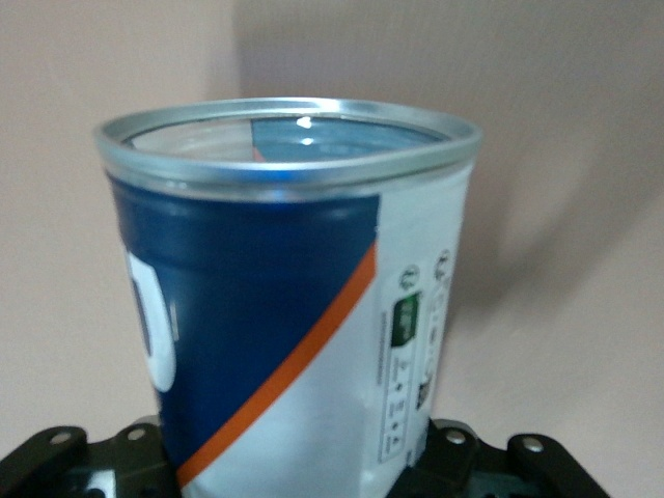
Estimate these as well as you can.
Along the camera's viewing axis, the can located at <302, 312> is 6.8 centimeters out.
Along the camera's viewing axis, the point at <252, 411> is 7.6 centimeters out.
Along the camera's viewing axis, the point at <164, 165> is 6.1 centimeters out.
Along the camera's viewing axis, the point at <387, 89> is 12.4 centimeters out.
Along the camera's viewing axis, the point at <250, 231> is 6.2 centimeters out.
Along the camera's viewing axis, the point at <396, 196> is 6.7 centimeters out.
